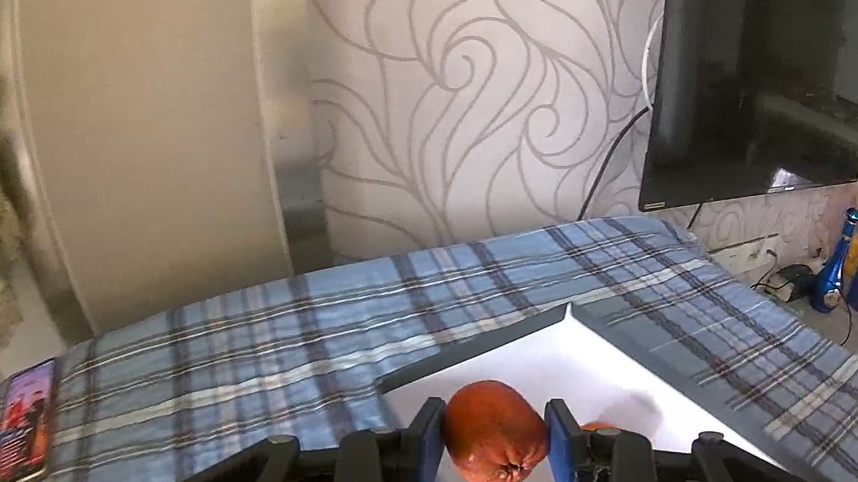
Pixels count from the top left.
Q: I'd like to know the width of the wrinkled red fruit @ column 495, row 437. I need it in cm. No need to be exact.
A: About 3 cm
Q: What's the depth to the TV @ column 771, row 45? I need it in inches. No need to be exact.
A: About 24 in
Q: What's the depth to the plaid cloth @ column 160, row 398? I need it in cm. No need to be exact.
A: About 31 cm
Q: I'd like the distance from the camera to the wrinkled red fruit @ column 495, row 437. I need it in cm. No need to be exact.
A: About 13 cm
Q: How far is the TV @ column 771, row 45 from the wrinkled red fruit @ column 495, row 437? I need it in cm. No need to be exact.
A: About 85 cm
